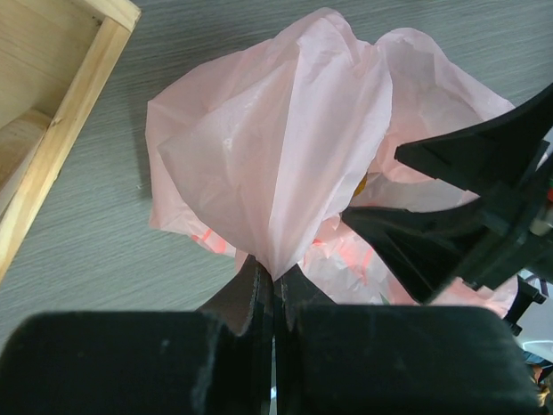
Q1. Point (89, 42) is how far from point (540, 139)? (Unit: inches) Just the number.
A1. 12.2

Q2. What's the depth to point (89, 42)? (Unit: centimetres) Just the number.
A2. 25.7

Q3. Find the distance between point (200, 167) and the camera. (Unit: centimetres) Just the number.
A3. 13.2

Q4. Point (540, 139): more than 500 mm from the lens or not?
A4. No

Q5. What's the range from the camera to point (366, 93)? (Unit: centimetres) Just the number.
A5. 13.5

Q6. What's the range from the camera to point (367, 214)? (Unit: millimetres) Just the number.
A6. 225

